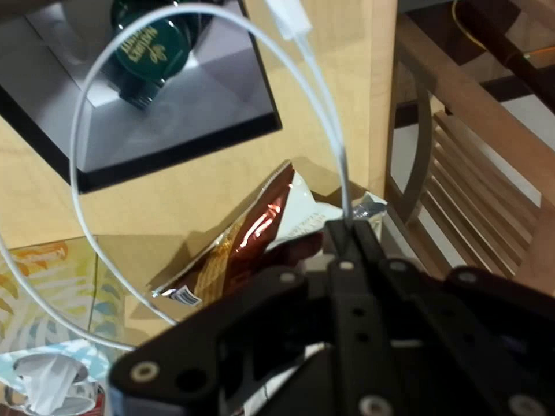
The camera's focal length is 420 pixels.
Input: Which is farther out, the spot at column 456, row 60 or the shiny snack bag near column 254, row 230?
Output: spot at column 456, row 60
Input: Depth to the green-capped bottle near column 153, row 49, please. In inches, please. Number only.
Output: 8.8
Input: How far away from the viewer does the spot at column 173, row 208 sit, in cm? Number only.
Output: 48.4
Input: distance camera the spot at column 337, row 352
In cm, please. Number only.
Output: 8.4
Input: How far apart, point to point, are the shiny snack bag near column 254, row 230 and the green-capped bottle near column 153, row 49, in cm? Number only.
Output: 27.8
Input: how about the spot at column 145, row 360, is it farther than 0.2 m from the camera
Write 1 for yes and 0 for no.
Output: 0
